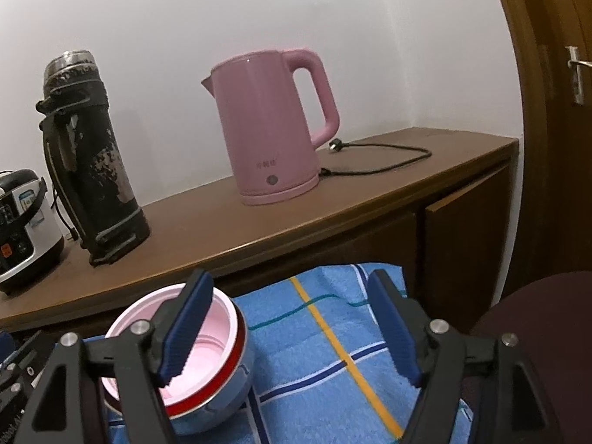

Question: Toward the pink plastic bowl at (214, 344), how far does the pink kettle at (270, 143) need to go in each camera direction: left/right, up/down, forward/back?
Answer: Left by 0.036 m / down by 0.207 m / back by 0.188 m.

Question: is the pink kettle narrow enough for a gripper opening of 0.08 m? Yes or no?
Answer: No.

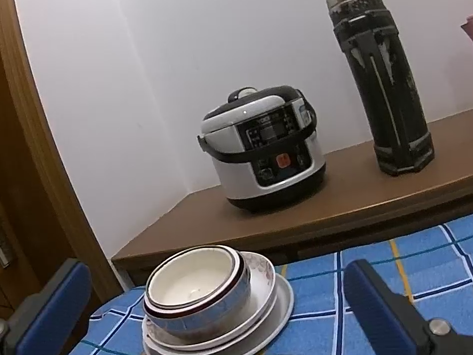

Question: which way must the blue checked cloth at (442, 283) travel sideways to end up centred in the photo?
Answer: Left.

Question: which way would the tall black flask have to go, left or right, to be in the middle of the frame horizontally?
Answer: Left.

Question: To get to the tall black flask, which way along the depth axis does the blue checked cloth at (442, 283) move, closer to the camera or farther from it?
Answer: Farther.

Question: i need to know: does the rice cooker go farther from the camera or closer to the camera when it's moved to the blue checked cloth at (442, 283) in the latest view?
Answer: Closer.

